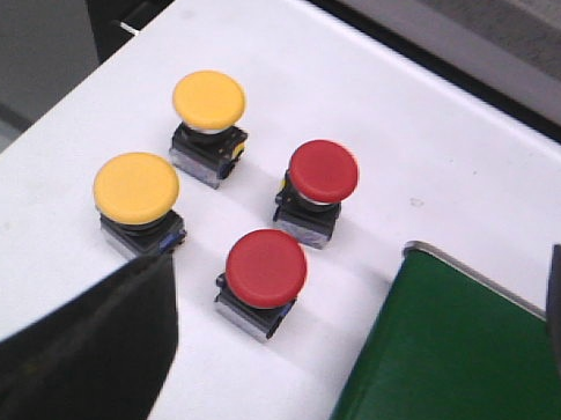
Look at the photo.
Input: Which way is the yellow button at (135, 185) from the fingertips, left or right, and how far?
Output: 10.4 cm left.
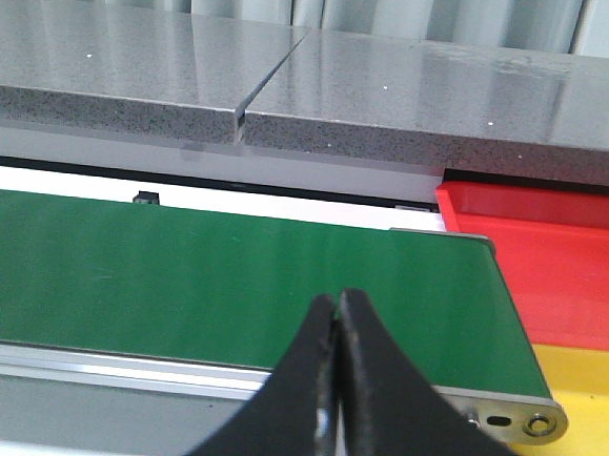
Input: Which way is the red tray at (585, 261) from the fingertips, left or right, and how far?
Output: 23.9 cm right.
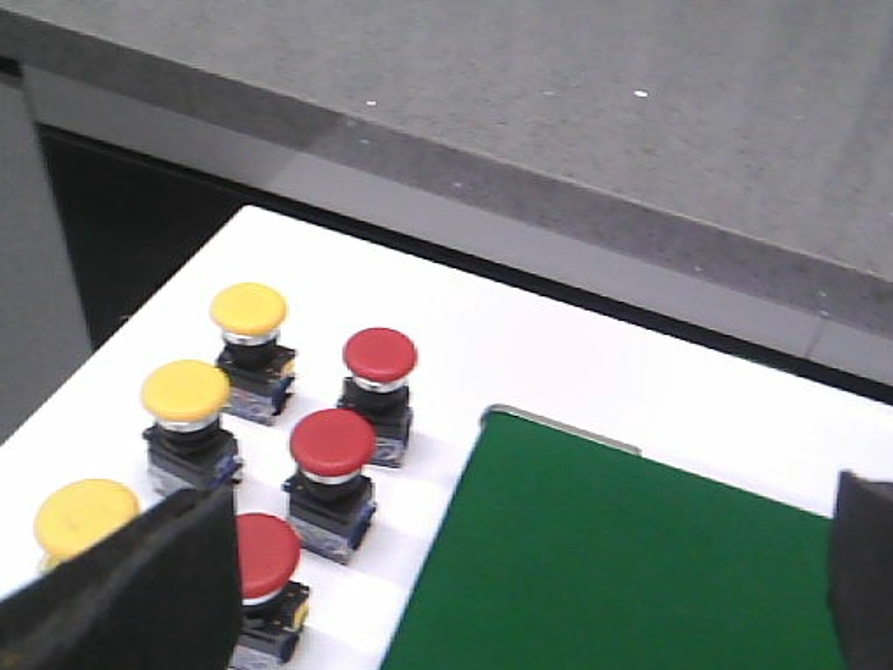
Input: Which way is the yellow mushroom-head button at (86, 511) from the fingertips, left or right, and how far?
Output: 17.6 cm left.
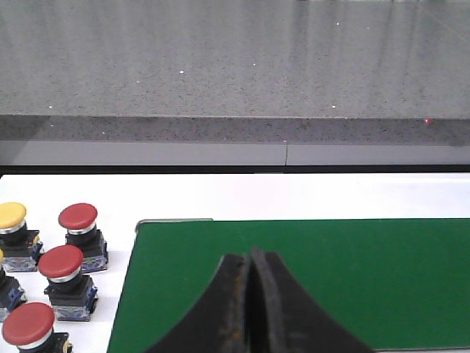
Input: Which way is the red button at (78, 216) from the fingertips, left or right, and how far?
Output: 16.9 cm left.
